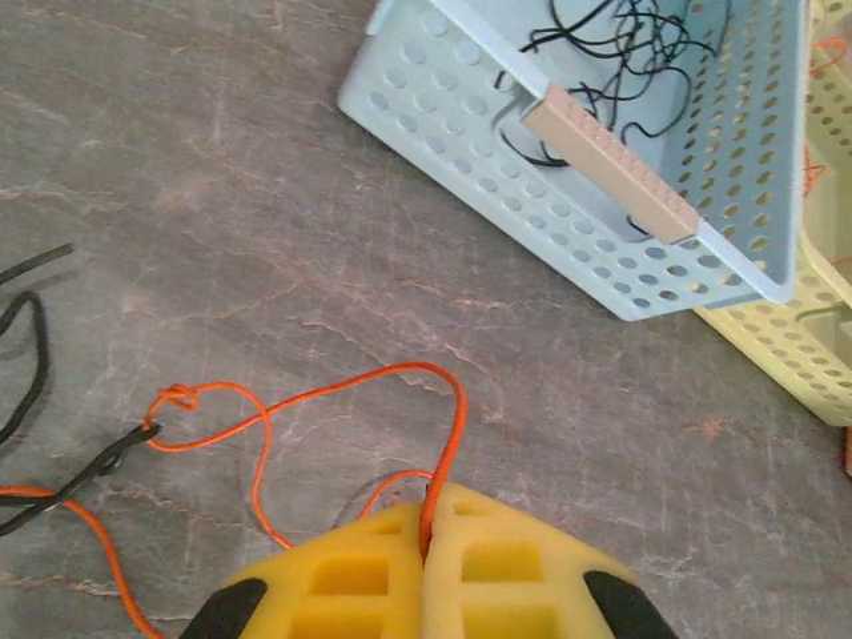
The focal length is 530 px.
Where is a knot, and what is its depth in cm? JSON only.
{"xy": [181, 396], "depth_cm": 17.4}
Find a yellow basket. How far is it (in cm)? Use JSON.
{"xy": [796, 340], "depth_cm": 30.4}
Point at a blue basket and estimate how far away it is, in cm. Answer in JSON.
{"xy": [433, 56], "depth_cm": 18.2}
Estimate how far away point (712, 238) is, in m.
0.200
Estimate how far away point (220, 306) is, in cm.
18.7
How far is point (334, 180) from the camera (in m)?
0.223
